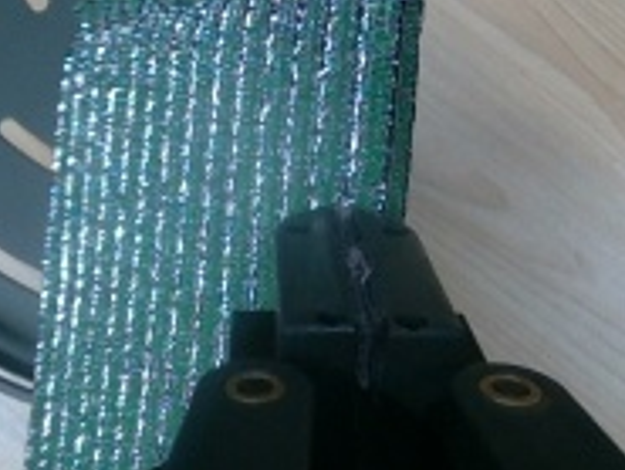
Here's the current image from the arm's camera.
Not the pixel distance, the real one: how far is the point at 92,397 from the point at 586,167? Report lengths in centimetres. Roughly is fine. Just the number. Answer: 19
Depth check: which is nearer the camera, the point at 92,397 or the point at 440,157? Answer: point at 92,397
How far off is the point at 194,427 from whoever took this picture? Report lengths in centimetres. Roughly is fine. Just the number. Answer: 7
